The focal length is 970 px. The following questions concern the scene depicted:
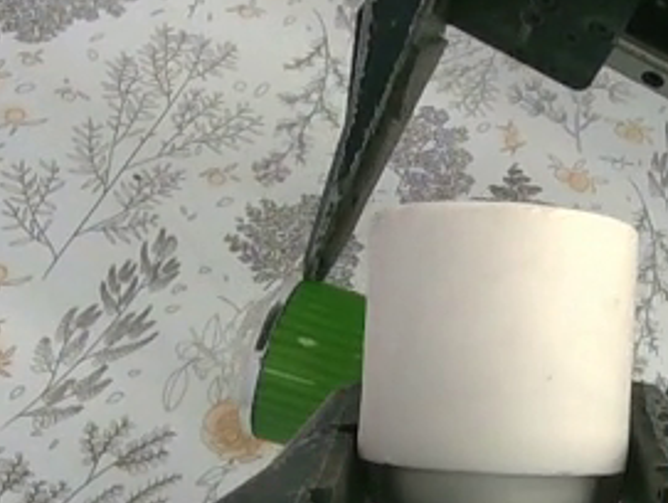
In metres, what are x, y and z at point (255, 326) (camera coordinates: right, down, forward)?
(-0.034, 0.034, 0.446)

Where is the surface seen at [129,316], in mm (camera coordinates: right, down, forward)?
(-86, 29, 439)

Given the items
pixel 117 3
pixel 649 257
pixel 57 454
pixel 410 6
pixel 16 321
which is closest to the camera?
pixel 410 6

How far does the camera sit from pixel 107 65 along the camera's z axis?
0.516 meters

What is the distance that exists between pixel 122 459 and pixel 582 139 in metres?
0.302

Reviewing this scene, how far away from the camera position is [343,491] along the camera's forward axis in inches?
4.35

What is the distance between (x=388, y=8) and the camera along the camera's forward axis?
0.192 m

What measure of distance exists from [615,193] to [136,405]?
0.903ft

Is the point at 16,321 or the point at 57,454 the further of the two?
the point at 16,321

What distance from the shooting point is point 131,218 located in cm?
46.8

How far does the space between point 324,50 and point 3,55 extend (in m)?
0.159

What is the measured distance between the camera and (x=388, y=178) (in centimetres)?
50.3

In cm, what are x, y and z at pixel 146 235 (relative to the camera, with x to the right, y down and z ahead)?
(-8.3, -0.7, 46.3)

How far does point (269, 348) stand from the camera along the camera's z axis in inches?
8.18

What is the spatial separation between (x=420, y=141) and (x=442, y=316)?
1.320 ft

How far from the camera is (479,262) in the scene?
0.418 ft

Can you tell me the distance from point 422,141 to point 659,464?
426 mm

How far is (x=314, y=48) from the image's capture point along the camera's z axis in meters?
0.547

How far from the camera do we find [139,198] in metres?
0.475

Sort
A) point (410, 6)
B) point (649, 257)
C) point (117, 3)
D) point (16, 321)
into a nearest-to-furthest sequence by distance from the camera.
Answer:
point (410, 6), point (16, 321), point (649, 257), point (117, 3)

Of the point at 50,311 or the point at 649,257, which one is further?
the point at 649,257

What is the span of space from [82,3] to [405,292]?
450mm

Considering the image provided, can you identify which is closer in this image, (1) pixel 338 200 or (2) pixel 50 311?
(1) pixel 338 200
